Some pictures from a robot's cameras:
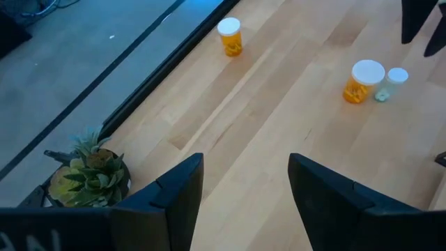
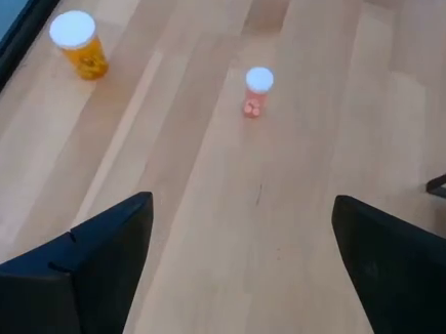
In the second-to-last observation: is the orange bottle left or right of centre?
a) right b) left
a
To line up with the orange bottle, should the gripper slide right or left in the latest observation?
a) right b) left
b
